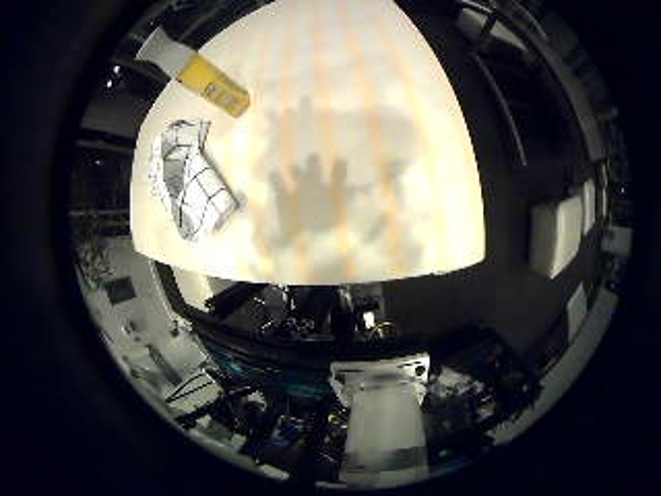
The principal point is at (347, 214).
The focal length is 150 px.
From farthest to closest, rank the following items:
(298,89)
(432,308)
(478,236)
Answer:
(432,308) → (298,89) → (478,236)

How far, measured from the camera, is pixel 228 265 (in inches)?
9.17

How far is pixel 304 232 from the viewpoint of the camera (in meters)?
0.212

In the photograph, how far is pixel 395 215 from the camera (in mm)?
197

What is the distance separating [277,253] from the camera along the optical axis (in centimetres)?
21.8

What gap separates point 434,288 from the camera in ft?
2.789

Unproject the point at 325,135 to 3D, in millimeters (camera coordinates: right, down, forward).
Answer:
(-36, -100, 208)

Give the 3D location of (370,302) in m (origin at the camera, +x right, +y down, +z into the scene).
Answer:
(0.078, 0.370, 0.538)

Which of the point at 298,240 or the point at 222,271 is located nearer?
the point at 298,240

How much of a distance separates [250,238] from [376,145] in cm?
23.9

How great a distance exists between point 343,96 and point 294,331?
393mm

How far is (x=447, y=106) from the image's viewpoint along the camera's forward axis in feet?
0.613

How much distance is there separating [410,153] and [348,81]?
15.1cm

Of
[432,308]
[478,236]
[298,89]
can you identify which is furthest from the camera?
[432,308]

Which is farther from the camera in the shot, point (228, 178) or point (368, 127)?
point (228, 178)

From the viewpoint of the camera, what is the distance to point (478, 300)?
804 mm

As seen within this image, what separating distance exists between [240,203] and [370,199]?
21.0 cm

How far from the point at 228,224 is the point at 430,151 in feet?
1.125

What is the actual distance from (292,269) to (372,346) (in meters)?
0.172

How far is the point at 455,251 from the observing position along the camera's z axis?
7.40 inches

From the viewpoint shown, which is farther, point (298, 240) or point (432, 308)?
point (432, 308)

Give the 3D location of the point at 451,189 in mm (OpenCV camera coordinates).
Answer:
(136, -23, 188)

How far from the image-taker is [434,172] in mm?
191
